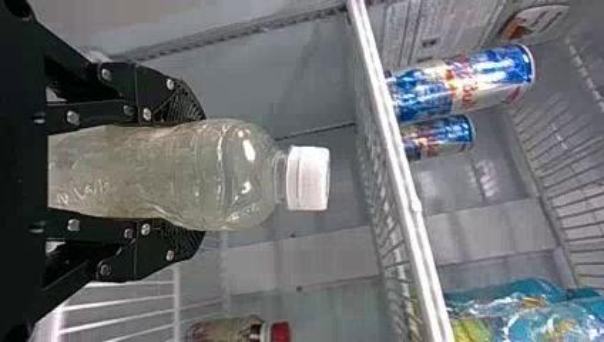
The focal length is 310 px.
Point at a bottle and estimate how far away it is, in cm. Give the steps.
Pixel: (214, 174)
Edges: (188, 123), (188, 227)
Span in the image = 227 - 123 = 104 px
Physical span ≈ 4.8 cm
Distance = focal length × physical span / span in the image = 310 × 4.8 / 104 = 14.3 cm
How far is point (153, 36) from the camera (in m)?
0.335
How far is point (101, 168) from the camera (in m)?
0.137
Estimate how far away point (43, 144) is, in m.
0.086
